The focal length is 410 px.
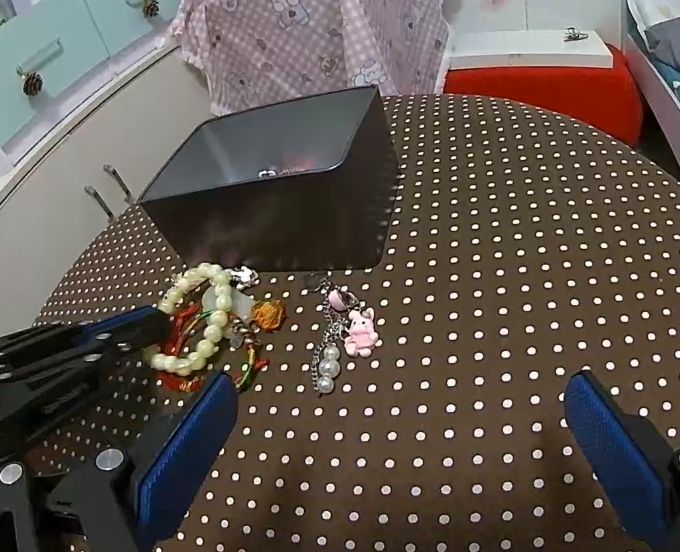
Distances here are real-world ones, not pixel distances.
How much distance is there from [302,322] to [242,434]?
68 millimetres

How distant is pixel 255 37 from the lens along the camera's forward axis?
893mm

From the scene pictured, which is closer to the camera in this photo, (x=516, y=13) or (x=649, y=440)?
(x=649, y=440)

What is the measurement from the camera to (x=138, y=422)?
0.207 metres

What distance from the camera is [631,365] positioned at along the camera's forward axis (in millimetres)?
142

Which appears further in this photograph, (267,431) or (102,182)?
(102,182)

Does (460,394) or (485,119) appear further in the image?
(485,119)

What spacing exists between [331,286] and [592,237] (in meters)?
0.147

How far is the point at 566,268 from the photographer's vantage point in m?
0.185

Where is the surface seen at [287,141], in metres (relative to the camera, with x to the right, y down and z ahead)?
(-0.039, -0.096, 0.284)

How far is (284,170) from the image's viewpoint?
307 mm

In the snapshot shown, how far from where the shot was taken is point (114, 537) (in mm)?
50

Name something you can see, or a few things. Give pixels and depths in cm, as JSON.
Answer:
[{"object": "pink checked bear-print cloth", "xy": [322, 21], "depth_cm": 80.2}, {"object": "red cushion", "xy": [541, 94], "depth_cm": 110.0}]

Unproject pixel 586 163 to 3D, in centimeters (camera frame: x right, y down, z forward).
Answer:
(16.1, -7.4, 22.7)

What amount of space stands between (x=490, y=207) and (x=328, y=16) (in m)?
0.785

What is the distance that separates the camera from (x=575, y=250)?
19.0cm

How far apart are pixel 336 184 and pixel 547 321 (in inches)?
4.61

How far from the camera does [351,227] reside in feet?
0.679
